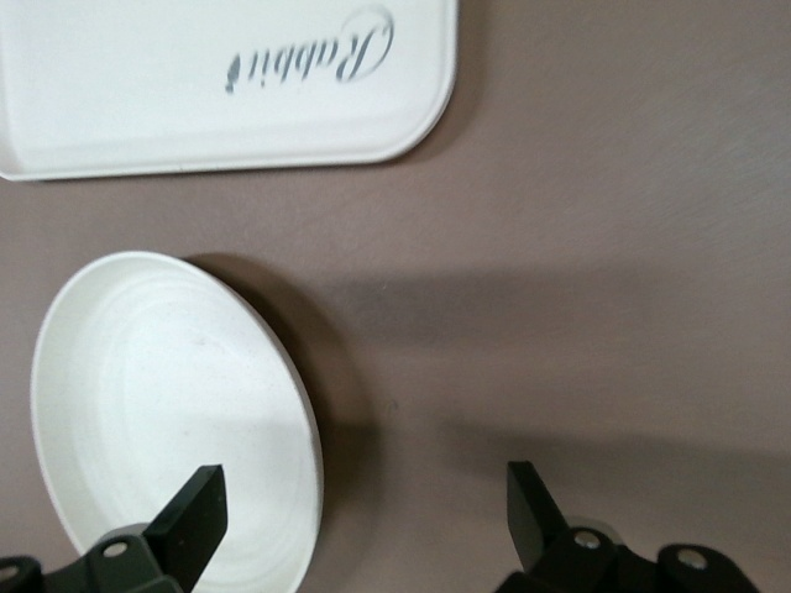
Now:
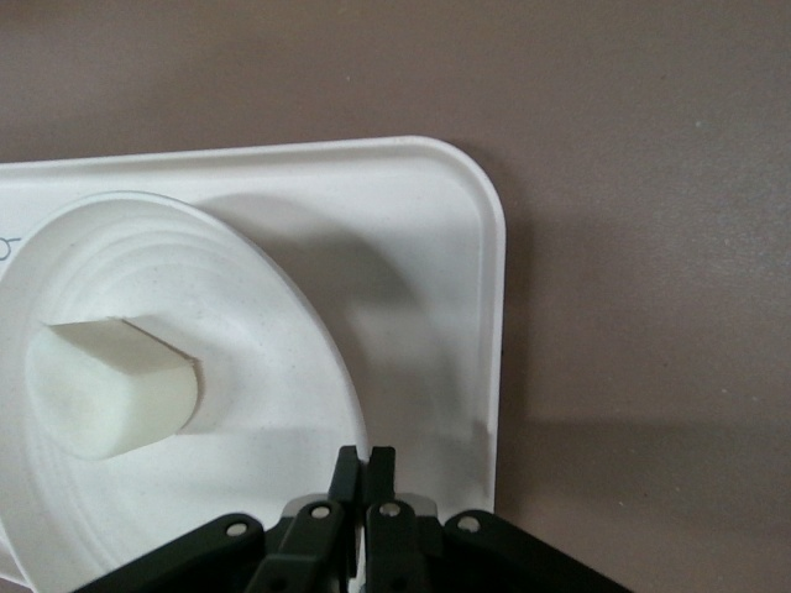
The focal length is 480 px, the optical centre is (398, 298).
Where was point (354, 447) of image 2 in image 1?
on the gripper
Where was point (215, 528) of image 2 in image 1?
on the gripper
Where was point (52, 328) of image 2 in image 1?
out of view
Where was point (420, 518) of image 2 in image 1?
on the gripper
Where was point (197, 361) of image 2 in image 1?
out of view
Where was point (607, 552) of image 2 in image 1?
out of view
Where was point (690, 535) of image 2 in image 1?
out of view
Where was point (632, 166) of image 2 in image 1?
out of view
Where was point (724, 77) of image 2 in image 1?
out of view
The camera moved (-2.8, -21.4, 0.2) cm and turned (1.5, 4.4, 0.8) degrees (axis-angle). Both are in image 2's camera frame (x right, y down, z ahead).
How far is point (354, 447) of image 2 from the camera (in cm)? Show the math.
Same point in image 1: it moves with the camera, so can't triangulate
Depth ≈ 15.5 cm
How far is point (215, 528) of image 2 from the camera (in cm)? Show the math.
Same point in image 1: it moves with the camera, so can't triangulate
Depth ≈ 10.8 cm
